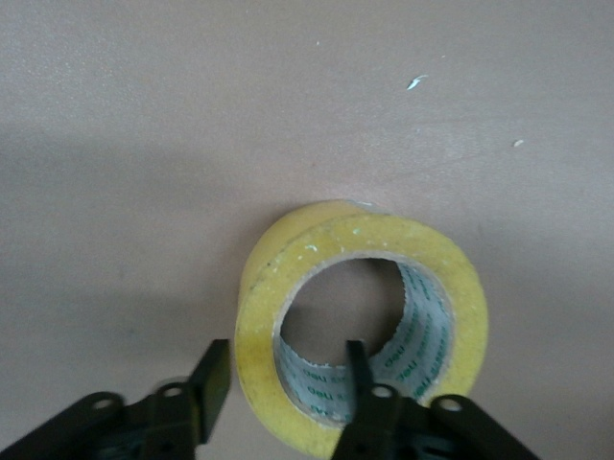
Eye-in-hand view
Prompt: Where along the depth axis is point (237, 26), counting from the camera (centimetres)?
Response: 16.6 cm.

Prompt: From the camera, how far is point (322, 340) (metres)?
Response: 0.202 m.

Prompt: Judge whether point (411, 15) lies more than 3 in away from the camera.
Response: Yes.

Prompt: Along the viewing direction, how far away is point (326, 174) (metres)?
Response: 0.184 m.

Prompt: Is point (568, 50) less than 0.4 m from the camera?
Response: Yes.

